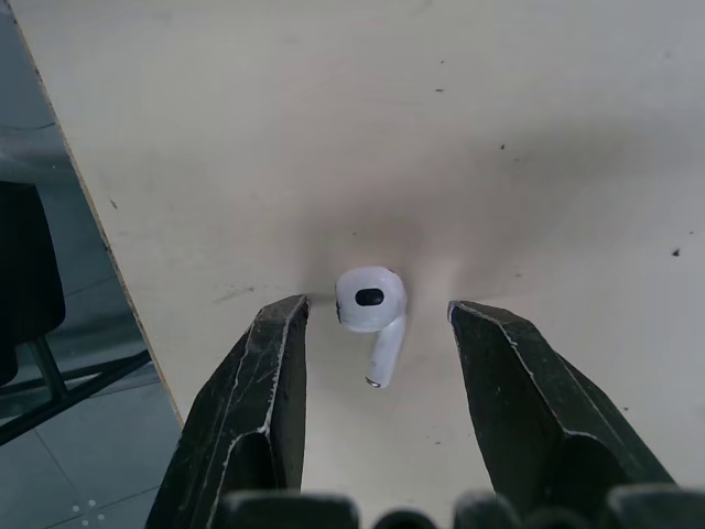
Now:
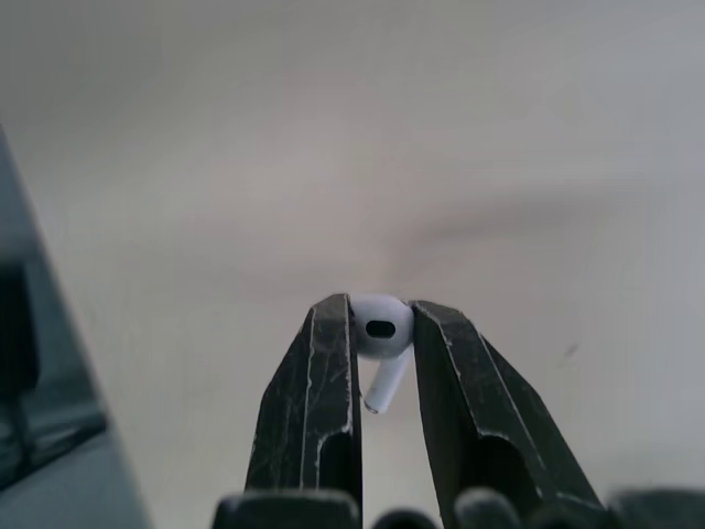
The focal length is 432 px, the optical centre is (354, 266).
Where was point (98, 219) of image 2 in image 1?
[106, 71]
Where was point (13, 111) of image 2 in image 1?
out of view
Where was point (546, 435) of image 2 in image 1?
on the gripper
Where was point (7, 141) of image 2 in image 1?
out of view
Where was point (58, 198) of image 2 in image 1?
[55, 42]
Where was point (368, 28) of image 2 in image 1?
out of view
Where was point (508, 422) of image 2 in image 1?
on the gripper
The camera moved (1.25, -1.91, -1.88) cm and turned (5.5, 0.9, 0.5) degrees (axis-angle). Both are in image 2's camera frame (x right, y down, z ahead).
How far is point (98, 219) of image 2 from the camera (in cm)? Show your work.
In image 1: (106, 71)
Lens distortion: small
Without the rotation = (106, 71) rotated by (-5.5, -0.9, -0.5) degrees = (105, 120)
Parallax in y = 120 - 219 = -99 px
Pixels from centre = 120 - 266 = -146 px
Depth = (focal length * move down - pixels from centre * move ahead) / parallax = (432 * (-1.91) - (-146) * (-1.88)) / (-99) = (-825.12 - 274.48) / (-99) = -1099.6 / (-99) = 11.1 cm
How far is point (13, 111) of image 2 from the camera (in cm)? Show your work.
In image 1: out of view, so can't triangulate
Depth by eye ~ 10.3 cm
